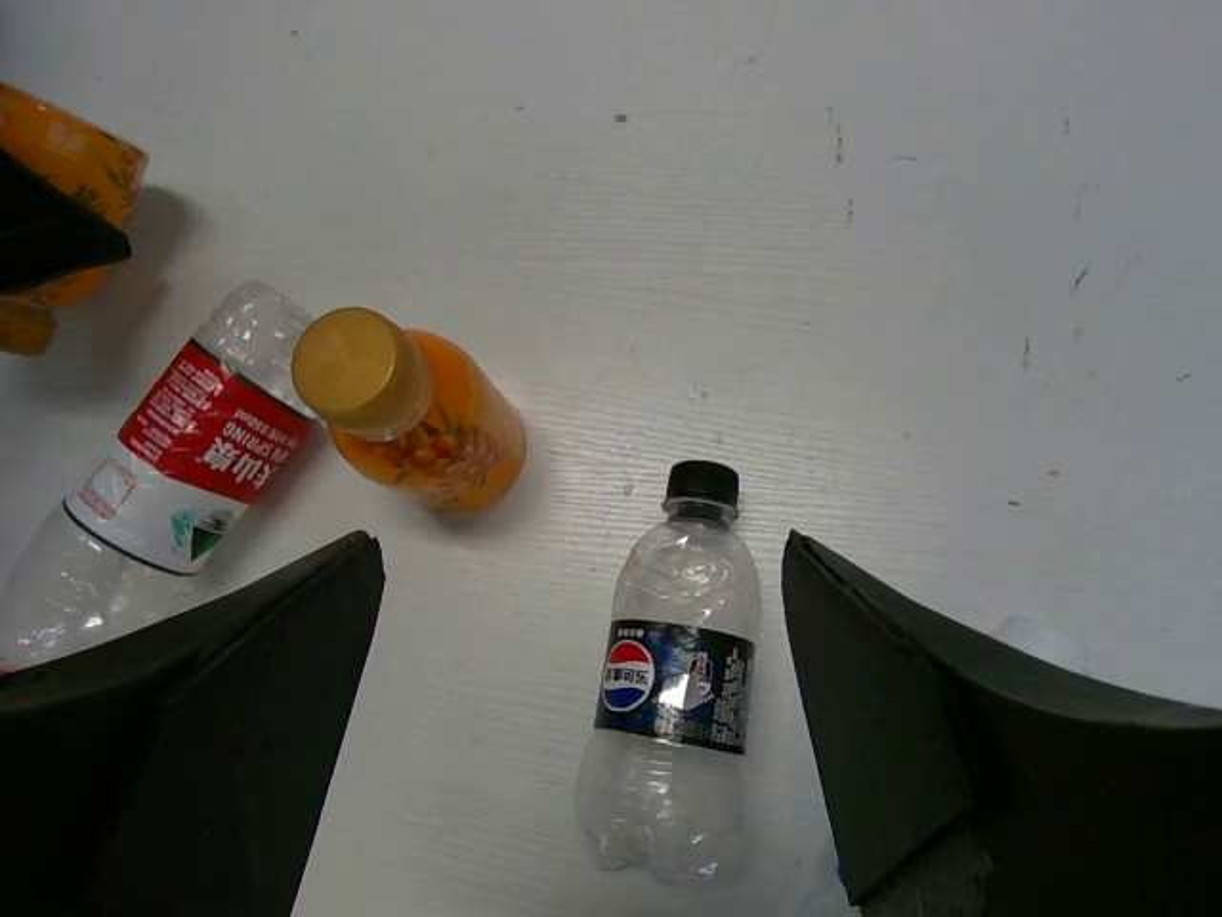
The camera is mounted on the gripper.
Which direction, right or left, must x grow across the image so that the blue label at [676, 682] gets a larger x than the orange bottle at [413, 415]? Right.
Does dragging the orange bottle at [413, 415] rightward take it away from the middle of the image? No.
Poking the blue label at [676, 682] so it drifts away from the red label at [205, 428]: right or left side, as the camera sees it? Left.
